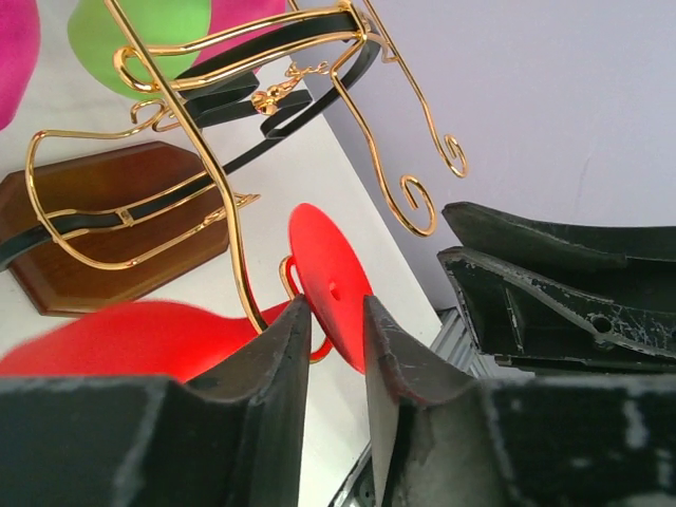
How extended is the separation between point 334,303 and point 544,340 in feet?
0.430

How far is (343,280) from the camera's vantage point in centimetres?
16.9

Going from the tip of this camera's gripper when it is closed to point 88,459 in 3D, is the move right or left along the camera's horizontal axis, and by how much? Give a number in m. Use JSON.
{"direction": "left", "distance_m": 0.017}

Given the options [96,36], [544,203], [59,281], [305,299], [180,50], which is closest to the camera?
[305,299]

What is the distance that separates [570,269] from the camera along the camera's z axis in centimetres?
21.6

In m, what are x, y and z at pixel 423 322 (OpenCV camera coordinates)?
(0.137, 0.115, 0.691)

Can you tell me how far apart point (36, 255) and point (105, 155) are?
0.120 metres

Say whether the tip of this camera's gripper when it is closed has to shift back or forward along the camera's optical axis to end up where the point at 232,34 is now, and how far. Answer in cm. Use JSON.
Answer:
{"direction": "forward", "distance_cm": 3.4}

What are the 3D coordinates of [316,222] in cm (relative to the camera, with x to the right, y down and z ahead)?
(-1.0, -1.3, 16.9)

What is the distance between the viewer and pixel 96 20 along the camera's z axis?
279 millimetres

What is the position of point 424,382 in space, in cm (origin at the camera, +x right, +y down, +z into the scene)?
(1.5, 2.3, 7.3)

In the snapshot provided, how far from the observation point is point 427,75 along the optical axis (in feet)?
2.083

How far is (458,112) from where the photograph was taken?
634mm

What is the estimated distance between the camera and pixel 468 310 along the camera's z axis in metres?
0.218

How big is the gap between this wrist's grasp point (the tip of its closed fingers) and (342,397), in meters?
0.396

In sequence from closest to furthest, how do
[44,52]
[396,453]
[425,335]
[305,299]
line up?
[396,453]
[305,299]
[44,52]
[425,335]

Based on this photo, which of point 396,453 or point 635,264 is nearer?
point 396,453

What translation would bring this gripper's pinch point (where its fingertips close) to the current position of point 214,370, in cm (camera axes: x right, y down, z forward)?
(-2.3, 0.5, -6.6)

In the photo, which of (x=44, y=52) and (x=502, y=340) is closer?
(x=502, y=340)

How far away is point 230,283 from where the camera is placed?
45.5 centimetres

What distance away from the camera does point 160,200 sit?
393 mm

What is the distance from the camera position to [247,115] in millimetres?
268

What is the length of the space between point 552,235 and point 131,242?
1.133ft

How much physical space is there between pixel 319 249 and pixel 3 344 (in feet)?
0.927

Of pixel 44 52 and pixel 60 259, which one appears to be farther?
pixel 44 52

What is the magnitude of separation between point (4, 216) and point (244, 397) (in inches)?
14.16
